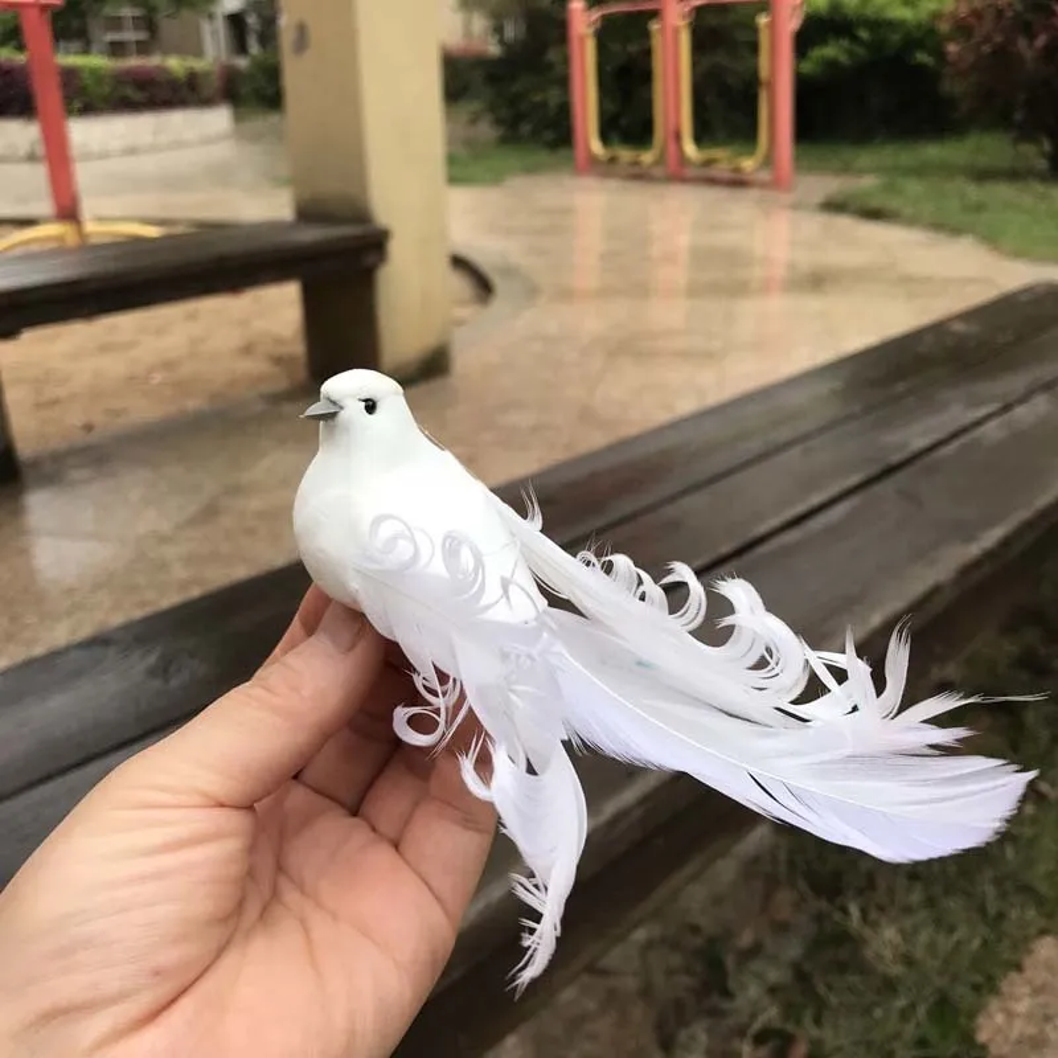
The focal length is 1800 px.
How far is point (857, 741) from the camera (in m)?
0.406
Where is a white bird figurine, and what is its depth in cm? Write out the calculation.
Location: (611, 667)
Edges: (294, 508), (971, 847)
Size in pixels = √((971 - 294)² + (847 - 508)²) = 757 px
Real size ≈ 17.0 cm
Distance = focal length · real size / size in pixels = 1800 · 17.0 / 757 = 40.4 cm
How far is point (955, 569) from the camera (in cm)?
56.7
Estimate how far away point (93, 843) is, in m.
0.368
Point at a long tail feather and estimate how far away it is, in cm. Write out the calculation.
Location: (795, 765)
Edges: (561, 685), (1005, 820)
Size in pixels = √((1005 - 561)² + (820 - 685)²) = 464 px
Real size ≈ 10.5 cm
Distance = focal length · real size / size in pixels = 1800 · 10.5 / 464 = 40.7 cm
